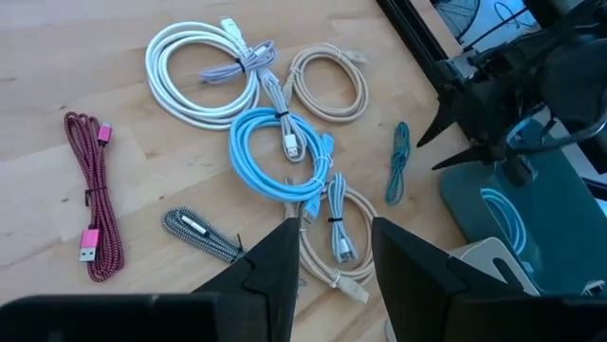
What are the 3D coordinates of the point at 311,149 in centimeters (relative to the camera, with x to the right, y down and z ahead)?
(0.8, -3.3, 41.8)

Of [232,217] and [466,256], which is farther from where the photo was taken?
[466,256]

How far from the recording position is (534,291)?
0.414 m

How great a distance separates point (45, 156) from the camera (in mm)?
299

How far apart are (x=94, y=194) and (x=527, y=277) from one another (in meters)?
0.536

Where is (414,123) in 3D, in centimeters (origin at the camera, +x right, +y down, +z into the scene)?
(19.7, -9.2, 55.3)

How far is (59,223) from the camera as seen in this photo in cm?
28.5

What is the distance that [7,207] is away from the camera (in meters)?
0.274

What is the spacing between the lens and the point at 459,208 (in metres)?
0.490

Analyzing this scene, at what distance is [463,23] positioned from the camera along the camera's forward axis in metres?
1.790

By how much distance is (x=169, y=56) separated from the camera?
1.285ft

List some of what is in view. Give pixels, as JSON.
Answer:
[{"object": "light blue coiled cable", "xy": [276, 153]}, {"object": "beige coiled cable", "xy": [317, 267]}]

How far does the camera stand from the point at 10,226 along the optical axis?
0.270 m

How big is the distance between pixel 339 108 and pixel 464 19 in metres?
1.752

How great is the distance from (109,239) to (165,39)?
251mm

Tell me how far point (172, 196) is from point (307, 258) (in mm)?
168

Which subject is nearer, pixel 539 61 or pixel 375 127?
pixel 539 61
